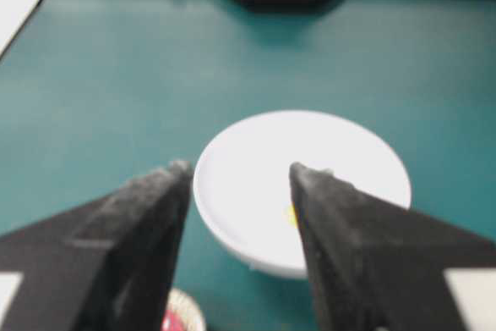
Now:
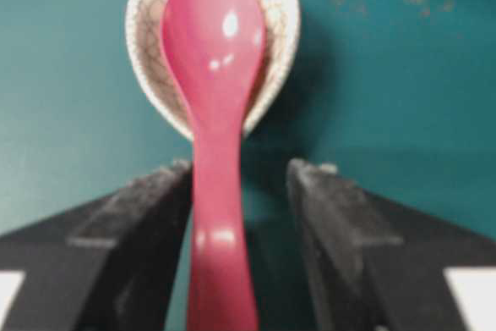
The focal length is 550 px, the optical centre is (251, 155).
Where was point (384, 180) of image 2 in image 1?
out of view
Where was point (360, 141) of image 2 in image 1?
out of view
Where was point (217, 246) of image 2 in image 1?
out of view
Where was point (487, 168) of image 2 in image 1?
out of view
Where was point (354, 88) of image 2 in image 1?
out of view
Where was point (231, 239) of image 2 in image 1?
out of view
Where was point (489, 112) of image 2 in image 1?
out of view
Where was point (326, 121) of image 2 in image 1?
out of view
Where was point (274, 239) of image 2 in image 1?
out of view
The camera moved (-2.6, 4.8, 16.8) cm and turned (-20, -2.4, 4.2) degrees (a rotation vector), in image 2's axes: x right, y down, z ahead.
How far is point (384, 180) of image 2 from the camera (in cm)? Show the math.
Match in image 1: out of view, so can't triangulate
Depth by eye: about 19.3 cm
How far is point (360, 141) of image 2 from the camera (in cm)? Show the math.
Match in image 1: out of view, so can't triangulate
Depth by eye: about 20.1 cm
